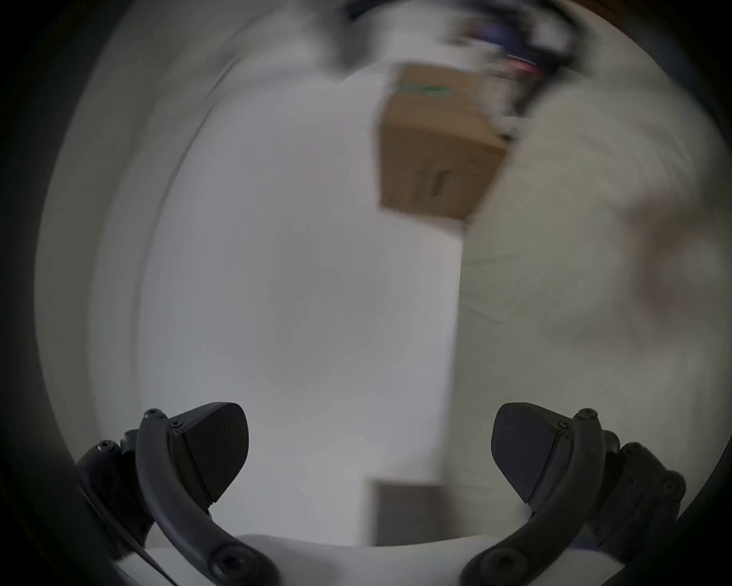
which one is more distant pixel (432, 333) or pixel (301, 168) pixel (301, 168)
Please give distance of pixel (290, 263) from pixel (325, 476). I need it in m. 1.33 m
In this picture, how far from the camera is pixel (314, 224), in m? 1.24 m
